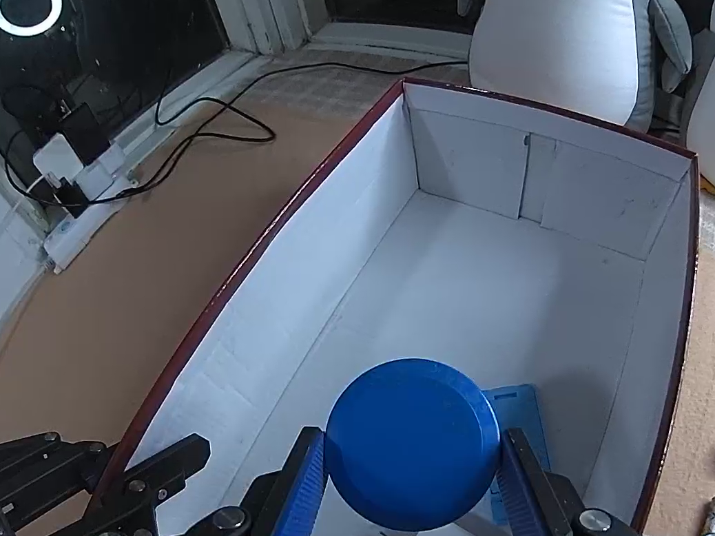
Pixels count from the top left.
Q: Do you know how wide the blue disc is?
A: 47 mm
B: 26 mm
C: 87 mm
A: A
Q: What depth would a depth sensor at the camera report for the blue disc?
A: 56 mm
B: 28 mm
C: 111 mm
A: C
